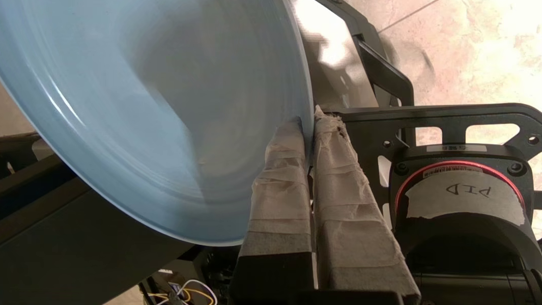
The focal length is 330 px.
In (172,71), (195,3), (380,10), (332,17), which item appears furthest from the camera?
(380,10)

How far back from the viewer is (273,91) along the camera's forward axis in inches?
6.10

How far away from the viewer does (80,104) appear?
21.2 cm

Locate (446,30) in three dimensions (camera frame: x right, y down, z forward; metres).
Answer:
(0.323, -0.225, 0.582)

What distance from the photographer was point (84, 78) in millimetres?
207

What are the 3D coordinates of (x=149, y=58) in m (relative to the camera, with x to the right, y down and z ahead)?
(-0.071, -0.056, 0.194)

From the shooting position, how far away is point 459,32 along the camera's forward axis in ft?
1.893

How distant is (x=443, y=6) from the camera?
56.2cm

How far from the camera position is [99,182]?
0.215 meters

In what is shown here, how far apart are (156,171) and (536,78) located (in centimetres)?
67.7

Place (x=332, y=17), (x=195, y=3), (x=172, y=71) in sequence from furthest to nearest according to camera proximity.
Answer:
(x=332, y=17) > (x=172, y=71) > (x=195, y=3)

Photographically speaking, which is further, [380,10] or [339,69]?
[380,10]

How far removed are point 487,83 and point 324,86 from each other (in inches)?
14.21

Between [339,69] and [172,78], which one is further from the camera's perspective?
[339,69]

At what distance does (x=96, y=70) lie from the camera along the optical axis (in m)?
0.205

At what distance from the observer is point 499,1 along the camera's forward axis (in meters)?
0.530

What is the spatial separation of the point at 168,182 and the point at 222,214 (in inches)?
1.88

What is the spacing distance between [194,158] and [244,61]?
0.082 metres

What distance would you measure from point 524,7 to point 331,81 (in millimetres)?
368

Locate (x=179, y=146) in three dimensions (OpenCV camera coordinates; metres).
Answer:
(-0.060, -0.004, 0.217)

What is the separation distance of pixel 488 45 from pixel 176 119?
606mm

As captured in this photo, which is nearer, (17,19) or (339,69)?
(17,19)

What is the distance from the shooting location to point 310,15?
429mm
